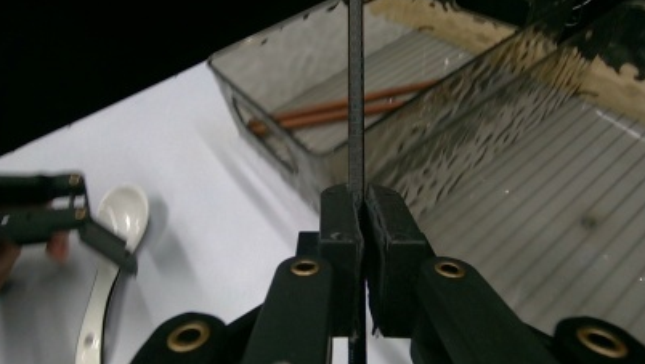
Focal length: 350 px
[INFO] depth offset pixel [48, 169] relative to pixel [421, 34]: -0.058 m
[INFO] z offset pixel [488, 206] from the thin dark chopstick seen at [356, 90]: 0.137 m
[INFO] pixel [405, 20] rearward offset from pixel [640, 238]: 0.179 m
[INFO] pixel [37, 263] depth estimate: 0.269 m
